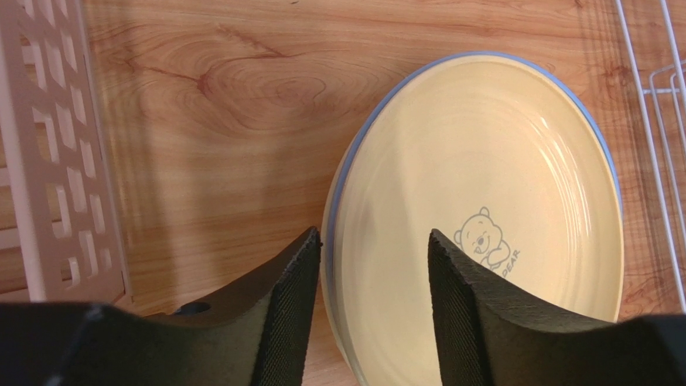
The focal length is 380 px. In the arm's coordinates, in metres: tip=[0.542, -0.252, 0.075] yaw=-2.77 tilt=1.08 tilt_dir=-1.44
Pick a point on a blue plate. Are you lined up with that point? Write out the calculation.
Blue plate: at (331, 212)
Going straight down, the gripper lands at: (356, 239)
Gap right in the picture ≈ -0.013 m
Gap up in the picture ≈ 0.010 m
Picture right, in the arm's axes = (cos(yaw), sin(yaw)) = (cos(-2.77), sin(-2.77)) = (-0.932, -0.363)
Picture up, in the arm's axes = (-sin(yaw), cos(yaw)) = (0.363, -0.932)
Move = gap right × picture right + gap up × picture up = -0.013 × (-0.932, -0.363) + 0.010 × (0.363, -0.932) = (0.016, -0.005) m
Goal = tip + move = (0.542, -0.252) + (0.016, -0.005) = (0.558, -0.257) m
Distance to move = √(0.016² + (-0.005)²) = 0.017 m
Lined up (within 0.02 m)? 0.017 < 0.02, so yes
